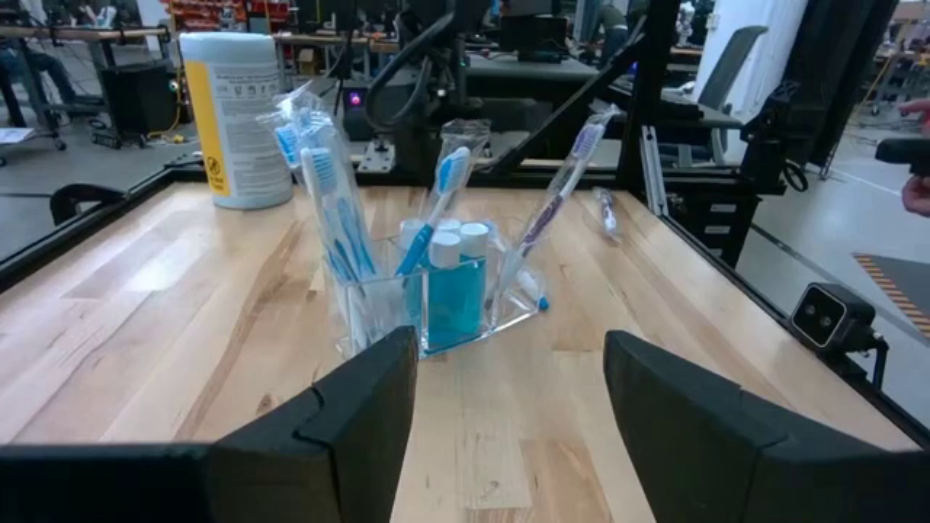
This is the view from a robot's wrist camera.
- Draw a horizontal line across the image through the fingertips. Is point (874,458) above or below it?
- Below.
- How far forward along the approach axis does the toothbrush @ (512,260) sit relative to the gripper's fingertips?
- 30.6 centimetres.
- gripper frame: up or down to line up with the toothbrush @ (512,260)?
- Down.
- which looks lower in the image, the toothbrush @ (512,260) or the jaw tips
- The jaw tips.
